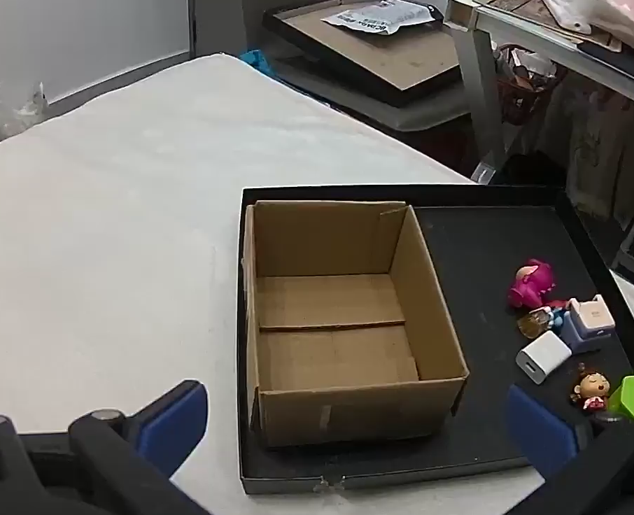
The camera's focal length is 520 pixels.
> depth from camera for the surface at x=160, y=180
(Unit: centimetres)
The distance between the lens and the surface at x=160, y=180 is 64.2 centimetres.
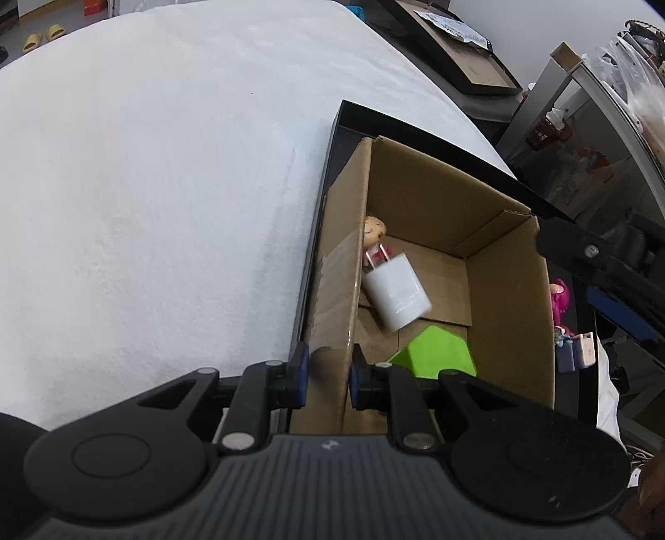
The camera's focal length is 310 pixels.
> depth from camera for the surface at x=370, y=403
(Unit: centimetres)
The distance between the lens and the surface at x=370, y=403 is 9.6 centimetres.
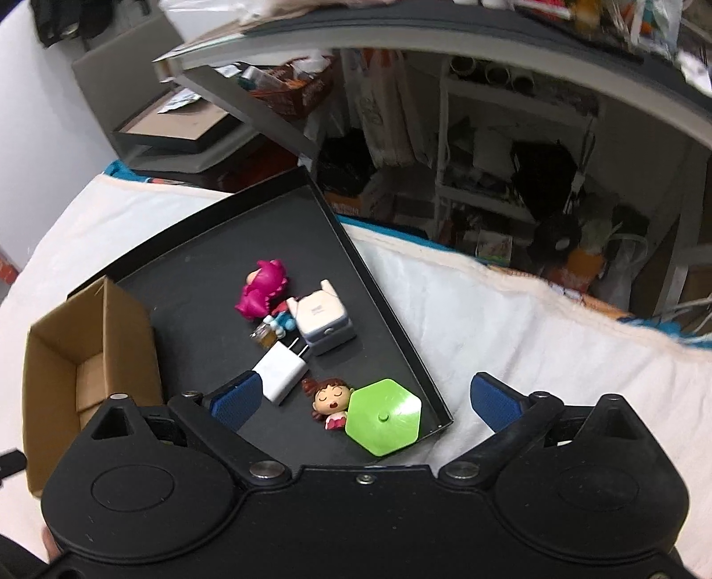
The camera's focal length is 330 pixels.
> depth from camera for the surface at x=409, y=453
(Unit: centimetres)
The distance between the lens and the surface at x=409, y=453 is 23.5 centimetres.
